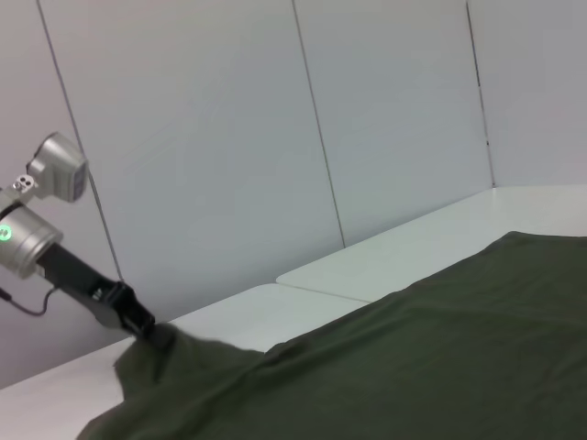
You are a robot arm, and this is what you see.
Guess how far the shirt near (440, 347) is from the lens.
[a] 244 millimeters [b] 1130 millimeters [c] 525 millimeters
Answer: c
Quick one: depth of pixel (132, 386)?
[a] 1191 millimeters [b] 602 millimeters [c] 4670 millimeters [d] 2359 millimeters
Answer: b
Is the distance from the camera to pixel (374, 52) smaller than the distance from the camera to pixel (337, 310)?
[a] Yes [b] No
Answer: b
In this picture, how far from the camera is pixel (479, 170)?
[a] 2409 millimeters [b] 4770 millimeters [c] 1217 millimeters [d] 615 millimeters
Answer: c
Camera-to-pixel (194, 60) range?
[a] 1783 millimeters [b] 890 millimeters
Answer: b
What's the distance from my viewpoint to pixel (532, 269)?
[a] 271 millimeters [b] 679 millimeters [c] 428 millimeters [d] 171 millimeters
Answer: b
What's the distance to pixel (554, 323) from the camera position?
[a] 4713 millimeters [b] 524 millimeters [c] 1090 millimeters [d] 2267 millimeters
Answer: b
